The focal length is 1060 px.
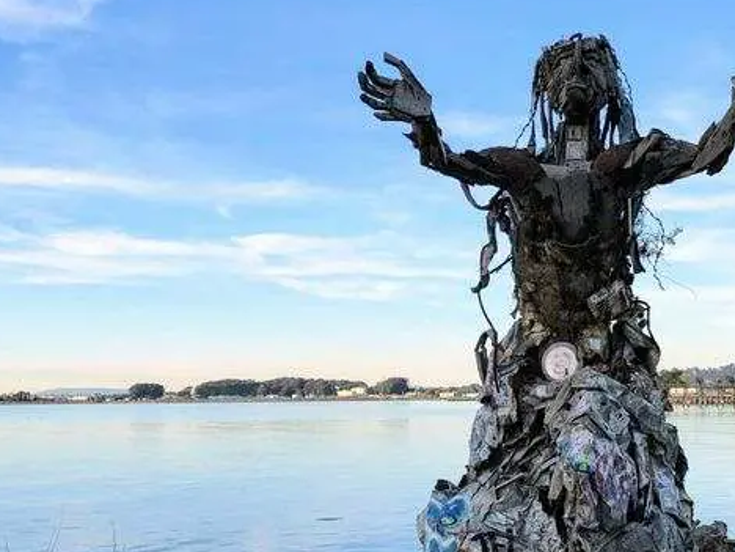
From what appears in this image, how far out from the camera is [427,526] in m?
9.58

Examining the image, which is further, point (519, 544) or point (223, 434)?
point (223, 434)

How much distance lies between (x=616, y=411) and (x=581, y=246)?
1684 millimetres

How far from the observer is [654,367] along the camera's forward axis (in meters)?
9.98

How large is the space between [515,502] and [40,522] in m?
21.7

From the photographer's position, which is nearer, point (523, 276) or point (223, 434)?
point (523, 276)

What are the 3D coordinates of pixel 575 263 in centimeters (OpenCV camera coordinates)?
(198, -13, 992)

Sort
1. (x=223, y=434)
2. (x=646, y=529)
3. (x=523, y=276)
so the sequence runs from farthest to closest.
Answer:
(x=223, y=434) > (x=523, y=276) > (x=646, y=529)

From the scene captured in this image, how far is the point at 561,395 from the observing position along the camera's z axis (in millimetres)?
9292

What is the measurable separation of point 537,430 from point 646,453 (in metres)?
1.06

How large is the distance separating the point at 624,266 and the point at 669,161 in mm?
1210

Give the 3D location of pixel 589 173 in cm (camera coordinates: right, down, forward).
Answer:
(208, -95, 981)

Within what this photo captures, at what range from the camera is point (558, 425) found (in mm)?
9076

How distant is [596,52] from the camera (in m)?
10.3

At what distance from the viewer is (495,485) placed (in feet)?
30.4

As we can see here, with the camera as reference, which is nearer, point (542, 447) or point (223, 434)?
point (542, 447)

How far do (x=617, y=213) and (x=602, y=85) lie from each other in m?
1.27

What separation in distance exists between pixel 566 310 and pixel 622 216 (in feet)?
3.41

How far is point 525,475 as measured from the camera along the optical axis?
9.11 m

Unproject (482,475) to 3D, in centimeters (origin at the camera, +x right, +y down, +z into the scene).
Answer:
(107, 185, 967)

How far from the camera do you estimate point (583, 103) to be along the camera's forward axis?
10128mm

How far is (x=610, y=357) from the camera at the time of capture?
978cm

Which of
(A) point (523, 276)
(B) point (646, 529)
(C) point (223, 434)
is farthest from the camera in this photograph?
(C) point (223, 434)
